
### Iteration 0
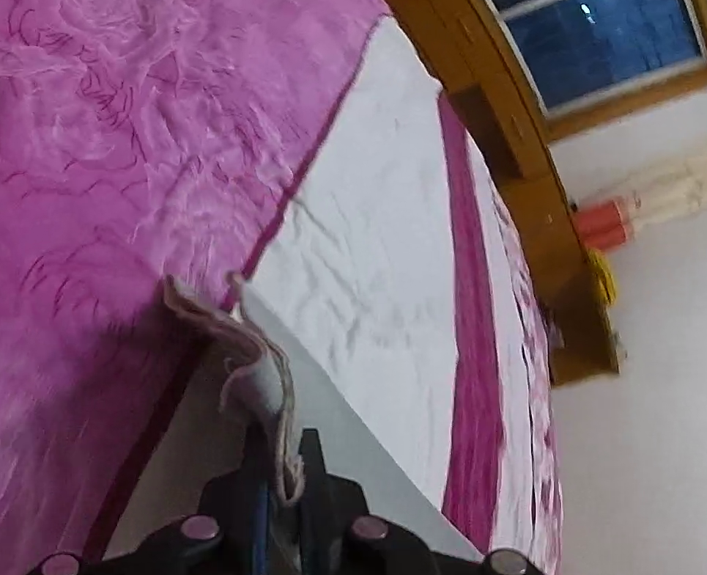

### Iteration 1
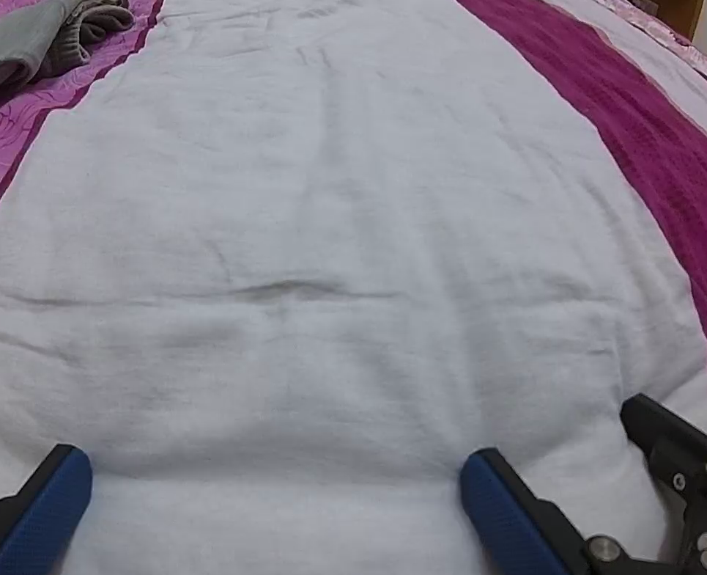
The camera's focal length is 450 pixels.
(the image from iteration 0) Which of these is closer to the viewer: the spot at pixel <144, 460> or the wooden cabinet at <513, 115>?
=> the spot at pixel <144, 460>
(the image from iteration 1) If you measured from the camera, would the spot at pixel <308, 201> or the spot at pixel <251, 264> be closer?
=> Closer: the spot at pixel <251, 264>
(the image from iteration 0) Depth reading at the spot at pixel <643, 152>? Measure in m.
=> 2.399 metres, roughly.
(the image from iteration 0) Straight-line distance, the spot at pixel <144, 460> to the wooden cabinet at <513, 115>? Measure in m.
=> It's about 2.374 metres.
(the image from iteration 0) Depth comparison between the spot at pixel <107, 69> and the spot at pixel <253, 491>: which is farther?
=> The spot at pixel <107, 69>, by depth.
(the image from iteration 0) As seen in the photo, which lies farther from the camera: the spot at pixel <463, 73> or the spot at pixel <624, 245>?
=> The spot at pixel <624, 245>.
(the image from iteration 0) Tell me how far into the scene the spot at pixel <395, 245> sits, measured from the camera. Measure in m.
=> 0.403 metres or so.
